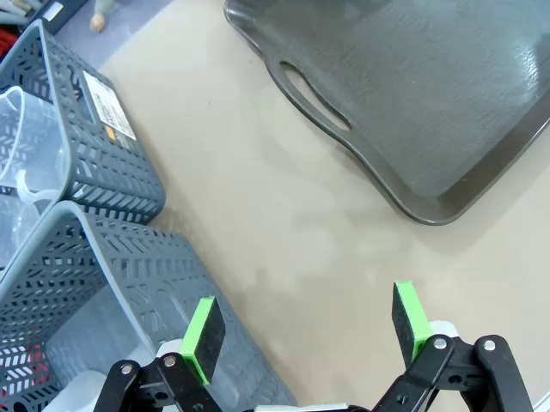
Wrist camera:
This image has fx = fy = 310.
I need to know: is the point at <202, 33> nearer the camera than the point at <424, 138> is?
no
Relative to the camera, is the point at <462, 239> farther off than the point at <125, 21>?
no
Tell me if the point at <488, 245> is nearer to the camera than 8.9 centimeters.
no
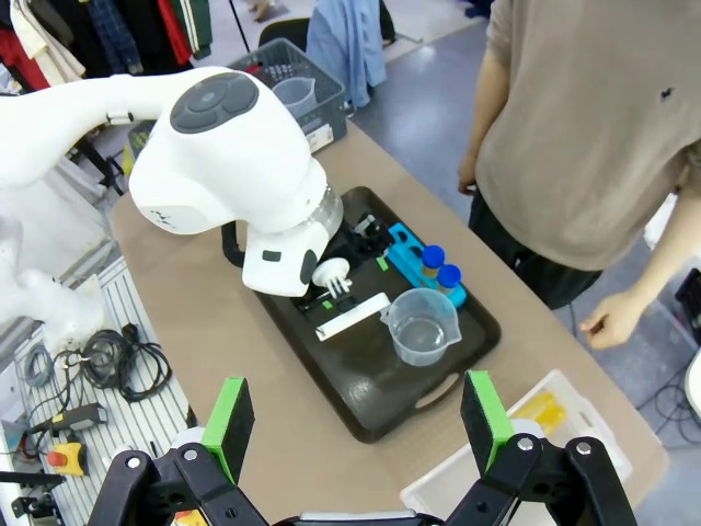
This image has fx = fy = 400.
I need to know: is the point at <325, 209> nearer the camera than the point at <204, 192> is?
no
Relative to the camera, is the point at <573, 75> farther off than the point at <163, 310>?
no
Tell me if the point at <220, 357> is nearer to the camera than 110 centimeters.
yes
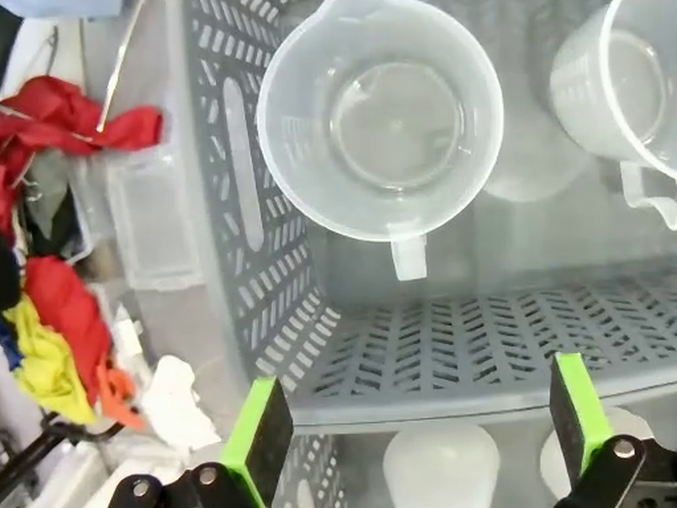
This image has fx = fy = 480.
I need to know: is the point at <168, 155> nearer the camera than the point at <669, 278> is?
no
Relative to the camera, is the point at <73, 233> farther off than the point at <498, 445>?
yes
Tell me if the point at <543, 351> is nearer to the camera than 14 centimeters.
no
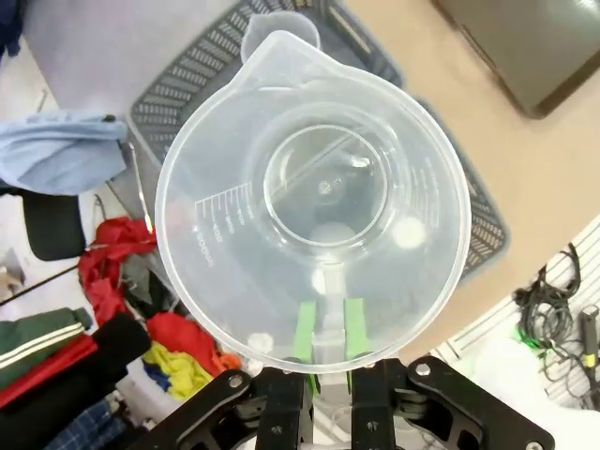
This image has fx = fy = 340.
I need to know: is the point at <489, 363> nearer the camera than the point at <142, 389> is?
yes
Relative to the camera, is the point at <120, 73> farther off than the point at <463, 372>?
yes
Tell me if the point at <124, 154> is nearer to the camera than 200 centimeters.
yes
